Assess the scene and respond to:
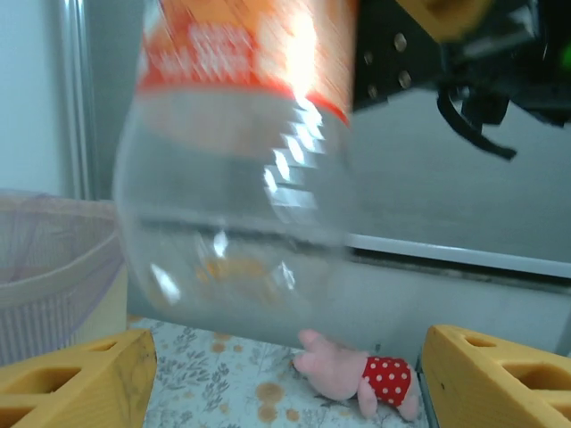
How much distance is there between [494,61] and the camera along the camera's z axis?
17.4cm

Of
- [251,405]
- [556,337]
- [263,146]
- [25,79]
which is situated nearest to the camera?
[263,146]

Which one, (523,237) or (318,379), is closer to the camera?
(318,379)

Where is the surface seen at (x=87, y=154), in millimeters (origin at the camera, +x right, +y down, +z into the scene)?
(-408, -125, 735)

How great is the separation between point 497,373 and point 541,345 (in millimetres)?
860

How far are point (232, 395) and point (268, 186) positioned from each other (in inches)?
22.53

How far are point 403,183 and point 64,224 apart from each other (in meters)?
0.570

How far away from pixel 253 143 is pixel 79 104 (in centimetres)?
75.9

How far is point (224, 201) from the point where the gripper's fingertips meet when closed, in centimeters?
4.3

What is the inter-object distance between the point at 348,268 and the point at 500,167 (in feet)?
1.140

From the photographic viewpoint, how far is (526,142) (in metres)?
0.608

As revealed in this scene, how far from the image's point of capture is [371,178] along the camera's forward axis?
67.8 cm

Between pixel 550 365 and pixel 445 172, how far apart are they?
640 mm

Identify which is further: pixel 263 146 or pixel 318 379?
pixel 318 379

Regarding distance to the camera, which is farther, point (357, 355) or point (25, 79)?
point (25, 79)

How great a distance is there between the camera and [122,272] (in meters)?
0.439

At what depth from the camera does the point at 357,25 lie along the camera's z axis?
15.0cm

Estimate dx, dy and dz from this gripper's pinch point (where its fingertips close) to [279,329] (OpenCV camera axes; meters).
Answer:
(-0.006, 0.228, 0.707)

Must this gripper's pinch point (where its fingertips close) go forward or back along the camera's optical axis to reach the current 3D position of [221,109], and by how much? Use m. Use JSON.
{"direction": "back", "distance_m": 0.019}

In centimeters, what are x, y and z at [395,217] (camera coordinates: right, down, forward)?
(22.4, 0.6, 69.0)

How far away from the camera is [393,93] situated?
0.146 metres

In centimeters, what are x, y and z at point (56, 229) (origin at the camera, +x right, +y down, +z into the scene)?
(-31.6, 2.2, 49.0)

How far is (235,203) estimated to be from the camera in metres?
0.078

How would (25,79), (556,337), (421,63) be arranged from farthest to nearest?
(556,337) → (25,79) → (421,63)

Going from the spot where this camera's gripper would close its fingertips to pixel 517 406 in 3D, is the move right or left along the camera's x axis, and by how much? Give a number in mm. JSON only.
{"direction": "right", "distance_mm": 37}

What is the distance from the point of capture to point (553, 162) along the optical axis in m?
0.610

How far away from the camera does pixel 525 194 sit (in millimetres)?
634
